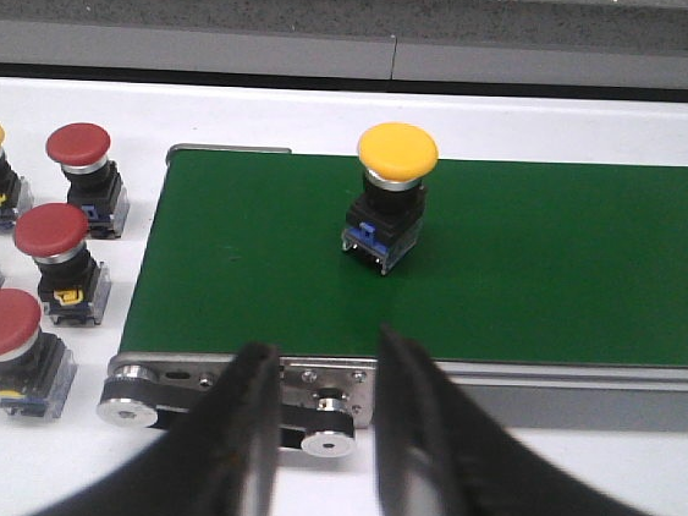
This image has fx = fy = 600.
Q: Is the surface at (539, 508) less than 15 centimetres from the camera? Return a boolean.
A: true
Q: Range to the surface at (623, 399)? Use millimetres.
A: About 363 millimetres from the camera.
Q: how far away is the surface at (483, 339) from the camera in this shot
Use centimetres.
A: It's about 30.3 centimetres away.
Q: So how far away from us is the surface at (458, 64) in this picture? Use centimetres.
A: Its depth is about 53.5 centimetres.
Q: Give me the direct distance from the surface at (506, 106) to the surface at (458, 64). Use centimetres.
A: It comes to 5.8 centimetres.
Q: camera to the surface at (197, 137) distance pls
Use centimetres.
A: It's 49.2 centimetres away.
